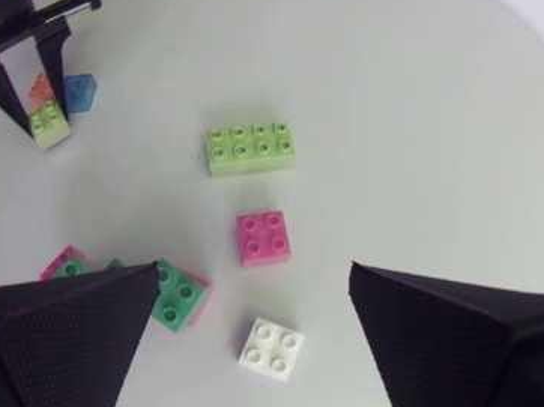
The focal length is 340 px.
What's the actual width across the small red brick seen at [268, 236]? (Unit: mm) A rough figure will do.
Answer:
33 millimetres.
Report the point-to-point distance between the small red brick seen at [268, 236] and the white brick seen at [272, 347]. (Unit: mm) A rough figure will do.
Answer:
71 millimetres.
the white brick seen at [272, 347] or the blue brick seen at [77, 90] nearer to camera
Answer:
The white brick.
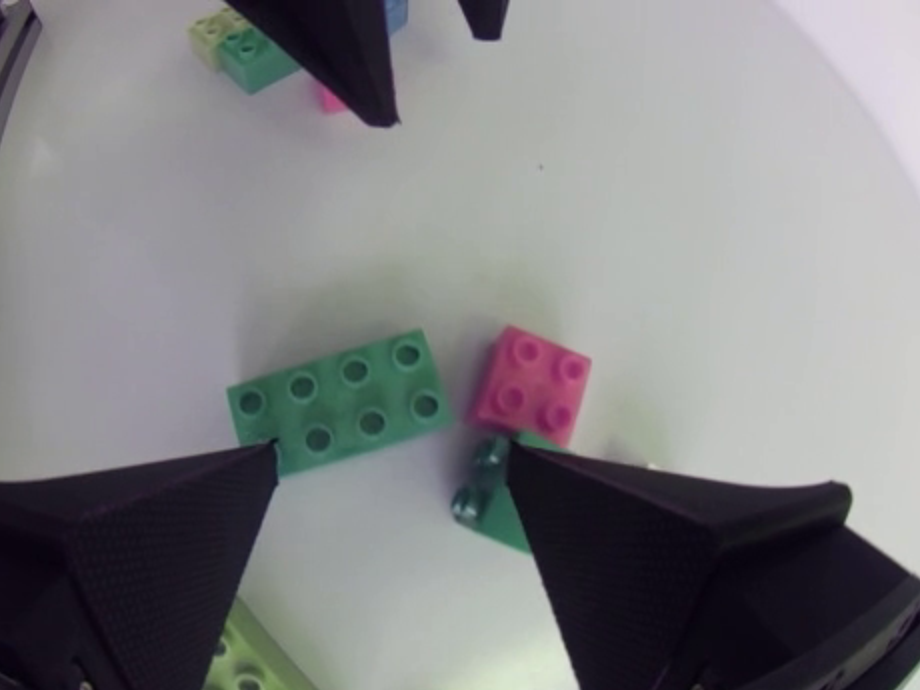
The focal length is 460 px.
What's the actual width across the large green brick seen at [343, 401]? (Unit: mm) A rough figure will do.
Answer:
30 millimetres.
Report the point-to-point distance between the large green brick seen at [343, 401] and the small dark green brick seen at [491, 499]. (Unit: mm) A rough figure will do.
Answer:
50 millimetres.
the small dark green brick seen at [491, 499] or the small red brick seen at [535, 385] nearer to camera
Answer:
The small dark green brick.
